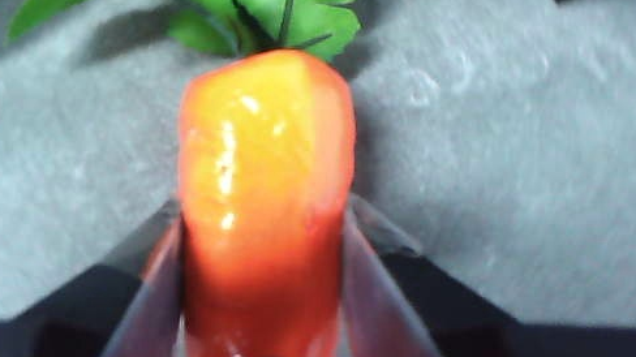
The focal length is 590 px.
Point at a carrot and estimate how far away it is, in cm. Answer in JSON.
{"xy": [266, 167], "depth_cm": 11.1}
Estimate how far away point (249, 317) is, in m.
0.109
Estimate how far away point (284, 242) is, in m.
0.109
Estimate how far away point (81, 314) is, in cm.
8.2
